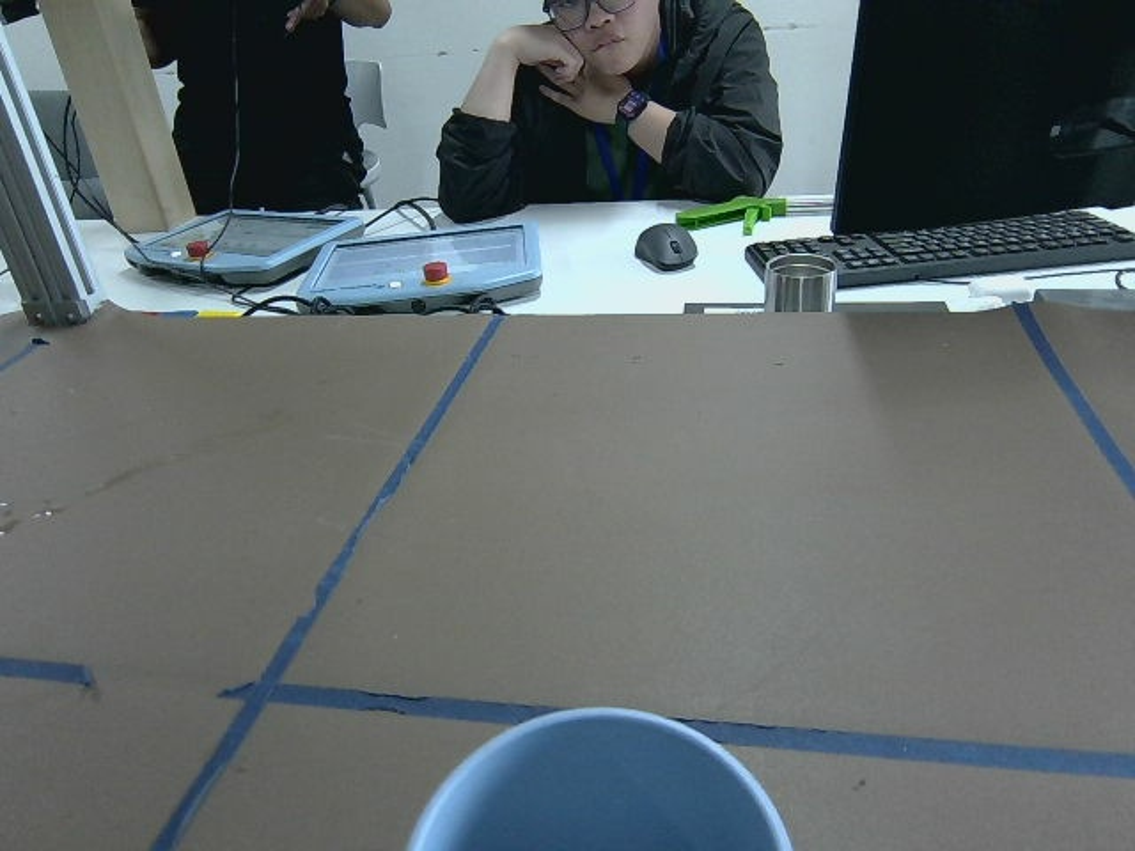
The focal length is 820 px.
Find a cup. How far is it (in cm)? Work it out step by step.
Pixel: (798, 279)
Endpoints: (765, 282), (836, 282)
Apparent span = 836 - 765 = 71 px
Real span ~ 5.6 cm
Depth = focal length * real span / apparent span = 820 * 5.6 / 71 = 64.7 cm
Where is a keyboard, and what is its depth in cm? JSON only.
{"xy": [1070, 238], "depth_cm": 96.1}
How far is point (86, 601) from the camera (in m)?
0.410
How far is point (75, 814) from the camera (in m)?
0.304
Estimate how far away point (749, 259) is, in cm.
101.8
